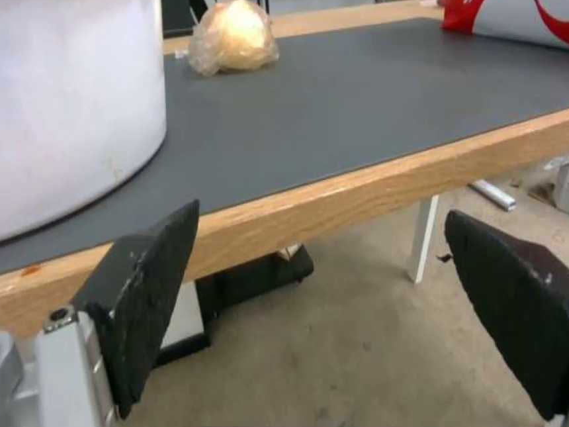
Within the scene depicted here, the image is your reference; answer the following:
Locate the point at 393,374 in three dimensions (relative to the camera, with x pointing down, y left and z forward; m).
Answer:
(0.373, -0.337, 0.974)

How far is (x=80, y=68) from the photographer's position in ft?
0.54

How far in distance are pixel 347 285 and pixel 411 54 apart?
908 mm

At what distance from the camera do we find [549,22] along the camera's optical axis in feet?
1.22

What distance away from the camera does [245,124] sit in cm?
27.5

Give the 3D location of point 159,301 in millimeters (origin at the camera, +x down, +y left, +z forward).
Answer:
(21, 39, 101)

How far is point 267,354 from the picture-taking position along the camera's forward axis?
1.06 meters

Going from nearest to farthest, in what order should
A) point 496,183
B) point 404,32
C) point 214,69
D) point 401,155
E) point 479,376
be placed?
point 401,155 < point 214,69 < point 404,32 < point 479,376 < point 496,183

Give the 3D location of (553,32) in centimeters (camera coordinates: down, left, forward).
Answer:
(-16.3, -32.2, 37.4)

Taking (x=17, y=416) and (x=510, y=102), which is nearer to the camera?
(x=17, y=416)

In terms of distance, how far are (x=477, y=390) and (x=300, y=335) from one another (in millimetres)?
550

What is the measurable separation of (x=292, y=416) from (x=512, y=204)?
1330 millimetres

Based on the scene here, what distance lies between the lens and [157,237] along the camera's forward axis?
10.2 cm

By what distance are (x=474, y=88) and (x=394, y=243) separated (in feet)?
3.76

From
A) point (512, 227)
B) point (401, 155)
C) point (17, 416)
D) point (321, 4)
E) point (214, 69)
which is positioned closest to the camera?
point (17, 416)

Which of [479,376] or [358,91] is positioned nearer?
[358,91]

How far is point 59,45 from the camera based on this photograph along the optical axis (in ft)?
0.50

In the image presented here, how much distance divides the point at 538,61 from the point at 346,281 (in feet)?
3.16

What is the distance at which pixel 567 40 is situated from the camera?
1.197 feet

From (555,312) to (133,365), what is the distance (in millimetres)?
107

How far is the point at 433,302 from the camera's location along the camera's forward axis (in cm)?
115.8

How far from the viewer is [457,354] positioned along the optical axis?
1.00 meters

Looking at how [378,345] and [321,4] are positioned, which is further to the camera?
[321,4]
